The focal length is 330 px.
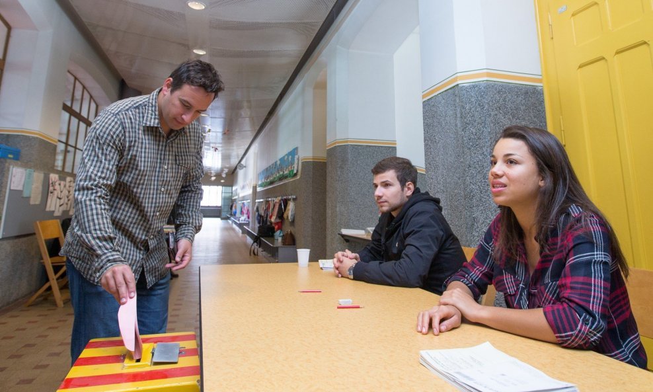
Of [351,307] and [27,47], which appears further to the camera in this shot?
[27,47]

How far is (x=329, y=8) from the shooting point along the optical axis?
413 cm

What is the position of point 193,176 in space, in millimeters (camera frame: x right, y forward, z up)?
(-629, 1570, 94)

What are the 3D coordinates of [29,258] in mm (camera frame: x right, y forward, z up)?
(-3408, 3795, -720)

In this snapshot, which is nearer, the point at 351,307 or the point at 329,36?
the point at 351,307

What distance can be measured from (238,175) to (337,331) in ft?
61.0

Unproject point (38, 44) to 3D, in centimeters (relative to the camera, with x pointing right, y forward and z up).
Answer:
(-329, 377, 173)

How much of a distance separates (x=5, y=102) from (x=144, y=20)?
1.83 m

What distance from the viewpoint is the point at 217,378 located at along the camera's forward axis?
588 millimetres

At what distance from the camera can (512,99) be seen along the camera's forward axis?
2074 mm

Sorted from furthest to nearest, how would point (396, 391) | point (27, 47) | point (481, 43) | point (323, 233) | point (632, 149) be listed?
1. point (323, 233)
2. point (27, 47)
3. point (481, 43)
4. point (632, 149)
5. point (396, 391)

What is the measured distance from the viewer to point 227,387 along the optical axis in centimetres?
56

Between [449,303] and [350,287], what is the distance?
485 mm

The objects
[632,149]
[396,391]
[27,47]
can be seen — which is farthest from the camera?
[27,47]

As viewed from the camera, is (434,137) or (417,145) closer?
(434,137)

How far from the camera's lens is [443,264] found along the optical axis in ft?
4.94

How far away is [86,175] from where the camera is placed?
109cm

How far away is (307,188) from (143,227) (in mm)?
4261

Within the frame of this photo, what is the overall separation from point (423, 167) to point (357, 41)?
176 cm

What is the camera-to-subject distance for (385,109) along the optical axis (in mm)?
4254

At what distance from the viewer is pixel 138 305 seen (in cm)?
135

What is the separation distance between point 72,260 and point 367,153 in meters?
3.31

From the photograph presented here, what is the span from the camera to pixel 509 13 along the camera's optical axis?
7.02 feet
